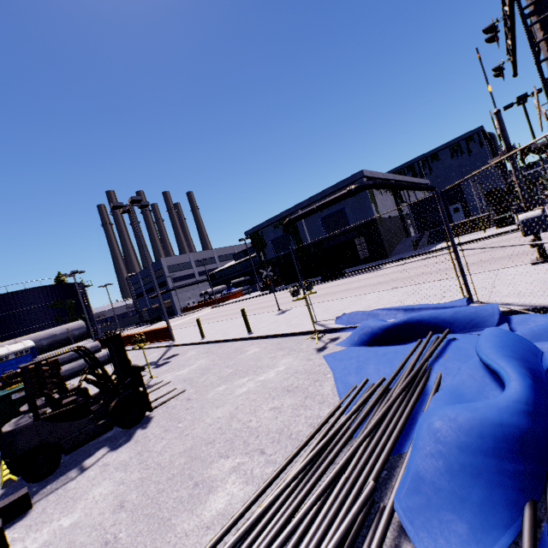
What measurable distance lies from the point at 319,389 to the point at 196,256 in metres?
75.4

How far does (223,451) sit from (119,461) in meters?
2.28

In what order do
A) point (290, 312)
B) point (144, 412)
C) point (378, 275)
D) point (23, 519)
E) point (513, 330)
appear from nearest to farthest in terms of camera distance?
point (23, 519), point (513, 330), point (144, 412), point (290, 312), point (378, 275)

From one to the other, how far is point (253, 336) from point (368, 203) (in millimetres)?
26085

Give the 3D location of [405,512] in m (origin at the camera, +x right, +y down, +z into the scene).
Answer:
(1.11, 2.01, 2.31)

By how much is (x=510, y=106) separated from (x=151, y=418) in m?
33.2

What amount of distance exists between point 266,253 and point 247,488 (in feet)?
140

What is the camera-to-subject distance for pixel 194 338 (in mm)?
16875

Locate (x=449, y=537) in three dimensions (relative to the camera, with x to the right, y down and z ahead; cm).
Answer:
(131, 196, 204)

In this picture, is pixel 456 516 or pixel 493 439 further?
pixel 493 439

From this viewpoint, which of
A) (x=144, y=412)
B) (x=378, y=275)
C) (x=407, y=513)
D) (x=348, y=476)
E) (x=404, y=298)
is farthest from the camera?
(x=378, y=275)

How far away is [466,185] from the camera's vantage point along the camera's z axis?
37.1 meters

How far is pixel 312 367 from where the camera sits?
6617 millimetres

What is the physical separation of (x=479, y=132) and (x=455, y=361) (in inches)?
2344

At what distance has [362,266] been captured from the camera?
105 feet

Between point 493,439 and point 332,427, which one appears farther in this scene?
point 332,427

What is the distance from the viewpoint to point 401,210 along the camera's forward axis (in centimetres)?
3931

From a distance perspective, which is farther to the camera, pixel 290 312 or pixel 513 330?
pixel 290 312

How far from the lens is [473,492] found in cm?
218

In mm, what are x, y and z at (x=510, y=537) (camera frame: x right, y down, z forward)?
(1702, 1893, 1970)

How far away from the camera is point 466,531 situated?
2.04 metres

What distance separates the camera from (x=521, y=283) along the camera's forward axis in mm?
7438

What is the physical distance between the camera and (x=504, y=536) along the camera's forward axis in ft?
6.48
